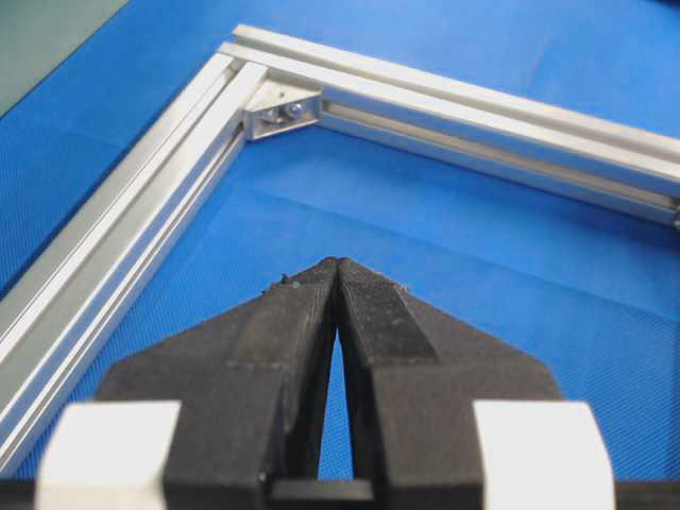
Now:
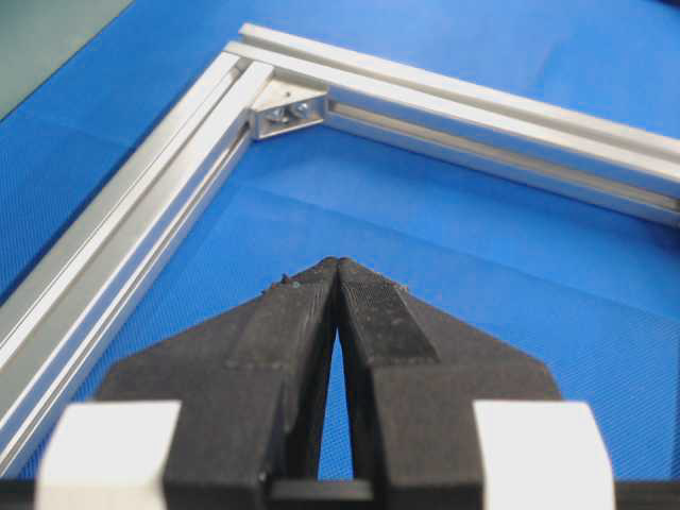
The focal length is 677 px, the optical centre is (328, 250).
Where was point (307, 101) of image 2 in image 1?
[301, 101]
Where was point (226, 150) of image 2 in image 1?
[220, 151]
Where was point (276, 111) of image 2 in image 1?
[270, 111]
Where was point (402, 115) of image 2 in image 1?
[396, 115]
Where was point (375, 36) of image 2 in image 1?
[370, 37]
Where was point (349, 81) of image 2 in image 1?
[343, 81]
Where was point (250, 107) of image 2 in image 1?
[243, 108]
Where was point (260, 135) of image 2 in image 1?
[255, 136]
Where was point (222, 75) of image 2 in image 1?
[216, 76]
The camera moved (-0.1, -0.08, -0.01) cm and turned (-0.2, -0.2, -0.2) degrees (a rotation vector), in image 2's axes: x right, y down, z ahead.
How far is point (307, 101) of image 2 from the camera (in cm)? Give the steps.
Same point in image 1: (301, 101)
Lens distortion: small
Without the rotation = (301, 101) rotated by (0.2, 0.2, 0.2) degrees = (304, 98)
Parallax in x = 304 − 307 = -3 px, too small to triangulate
Depth by eye ≈ 31.9 cm
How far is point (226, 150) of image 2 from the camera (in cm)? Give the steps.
Same point in image 1: (220, 151)
Lens distortion: small
Without the rotation = (220, 151) rotated by (0.2, 0.2, 0.2) degrees = (223, 148)
Parallax in x = 223 − 226 = -3 px, too small to triangulate
Depth by eye ≈ 30.9 cm
